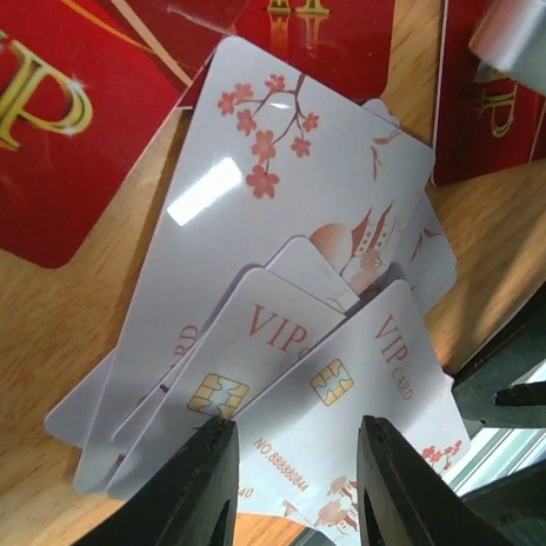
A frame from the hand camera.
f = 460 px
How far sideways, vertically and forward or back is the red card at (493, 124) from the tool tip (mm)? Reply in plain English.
Roughly 45 mm right, 58 mm up and 41 mm forward.
